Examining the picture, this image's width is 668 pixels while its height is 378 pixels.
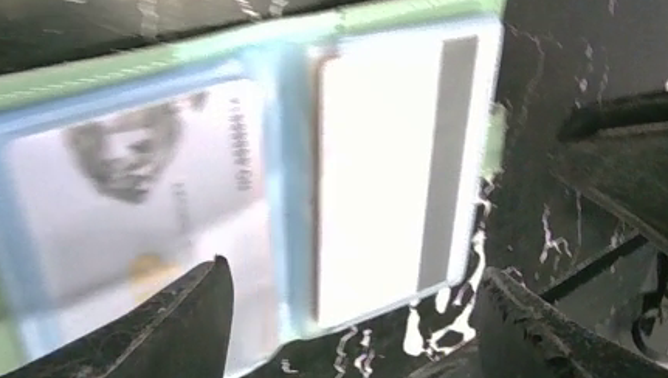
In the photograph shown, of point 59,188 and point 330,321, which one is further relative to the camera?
point 330,321

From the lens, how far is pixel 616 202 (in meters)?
0.191

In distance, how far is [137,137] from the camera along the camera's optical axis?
5.83 inches

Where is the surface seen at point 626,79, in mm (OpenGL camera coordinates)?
(118, 44, -266)

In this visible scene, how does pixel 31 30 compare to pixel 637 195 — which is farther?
pixel 637 195

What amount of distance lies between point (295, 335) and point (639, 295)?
256mm

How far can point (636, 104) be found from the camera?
0.631ft

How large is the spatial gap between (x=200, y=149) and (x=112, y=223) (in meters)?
0.026

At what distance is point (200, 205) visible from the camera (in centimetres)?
16.3

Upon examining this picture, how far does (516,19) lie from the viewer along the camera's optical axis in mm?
211

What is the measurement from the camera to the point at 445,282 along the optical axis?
228mm

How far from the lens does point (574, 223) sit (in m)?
0.295

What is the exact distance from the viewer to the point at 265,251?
18.3 centimetres

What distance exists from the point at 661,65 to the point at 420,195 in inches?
5.75

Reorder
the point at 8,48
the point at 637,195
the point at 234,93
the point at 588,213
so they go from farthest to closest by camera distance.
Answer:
the point at 588,213 > the point at 637,195 > the point at 234,93 > the point at 8,48

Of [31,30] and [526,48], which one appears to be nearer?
[31,30]

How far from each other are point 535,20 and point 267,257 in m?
0.116

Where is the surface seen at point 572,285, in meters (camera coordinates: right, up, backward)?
(0.118, -0.048, -0.325)

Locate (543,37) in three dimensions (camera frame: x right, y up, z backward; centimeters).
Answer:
(7.1, 5.1, -22.3)

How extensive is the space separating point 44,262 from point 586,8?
0.189 meters

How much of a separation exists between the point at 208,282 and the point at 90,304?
0.158 ft

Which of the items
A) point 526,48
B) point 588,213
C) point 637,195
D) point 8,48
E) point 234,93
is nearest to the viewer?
point 8,48

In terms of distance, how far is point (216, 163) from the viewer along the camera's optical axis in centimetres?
16.1
